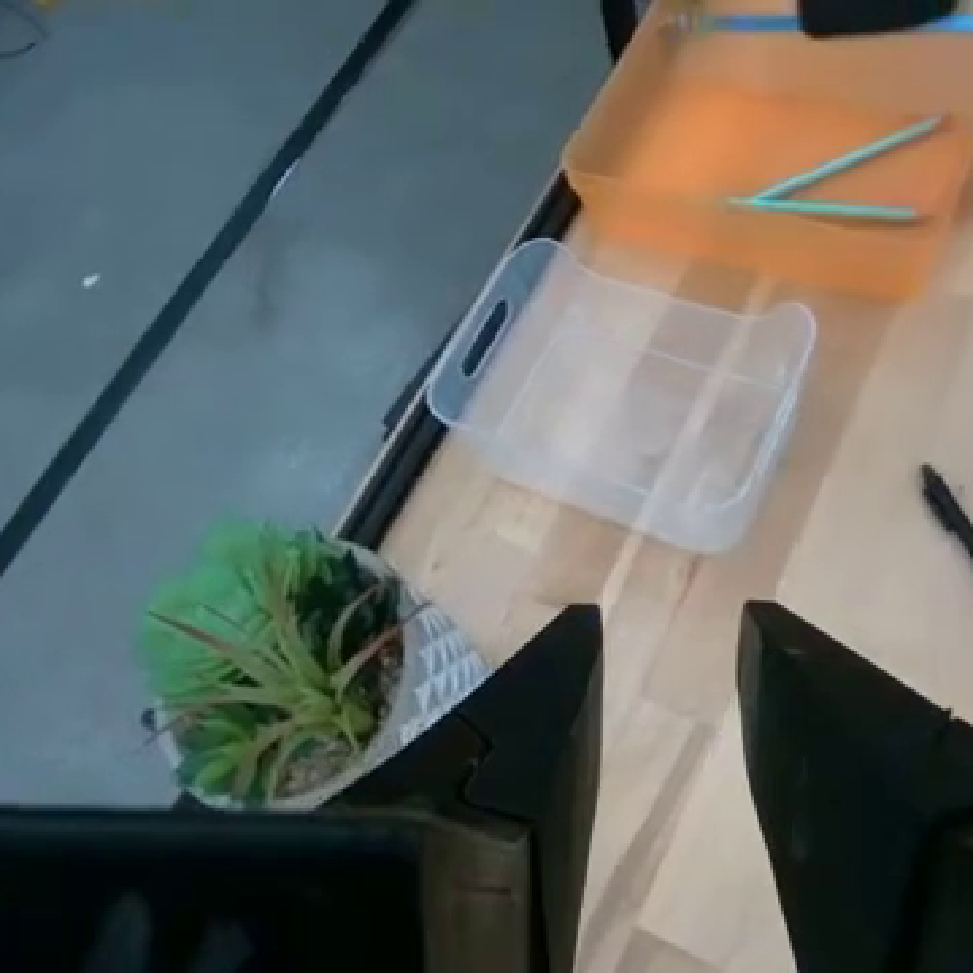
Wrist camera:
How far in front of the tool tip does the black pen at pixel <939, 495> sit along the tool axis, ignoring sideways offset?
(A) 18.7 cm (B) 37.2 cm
B
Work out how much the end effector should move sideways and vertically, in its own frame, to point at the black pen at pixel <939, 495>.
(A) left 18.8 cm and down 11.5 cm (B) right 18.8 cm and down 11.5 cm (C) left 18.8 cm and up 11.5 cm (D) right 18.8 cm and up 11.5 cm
B
